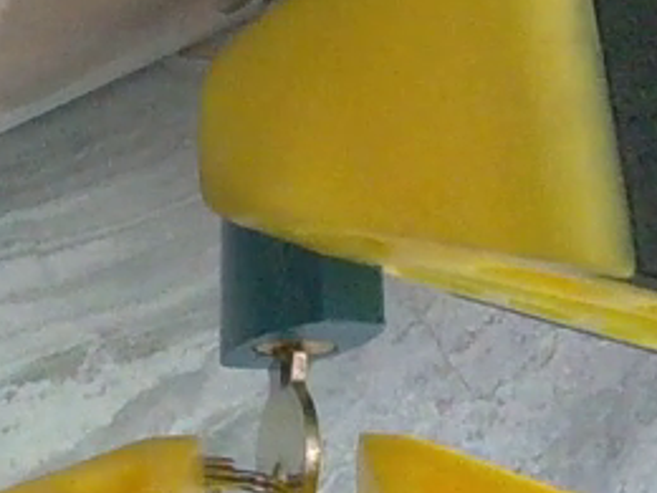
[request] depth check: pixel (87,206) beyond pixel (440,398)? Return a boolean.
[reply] false
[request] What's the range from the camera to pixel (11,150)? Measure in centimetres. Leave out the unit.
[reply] 14.1
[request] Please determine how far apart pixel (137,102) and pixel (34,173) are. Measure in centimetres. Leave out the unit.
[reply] 2.6
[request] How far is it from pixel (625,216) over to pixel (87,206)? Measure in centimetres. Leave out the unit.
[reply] 9.4
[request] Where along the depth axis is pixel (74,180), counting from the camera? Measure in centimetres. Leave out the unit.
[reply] 14.8
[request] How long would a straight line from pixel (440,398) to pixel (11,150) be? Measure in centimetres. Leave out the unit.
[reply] 9.6
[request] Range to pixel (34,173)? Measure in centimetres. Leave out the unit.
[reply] 14.3
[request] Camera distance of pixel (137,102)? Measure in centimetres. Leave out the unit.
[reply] 16.2
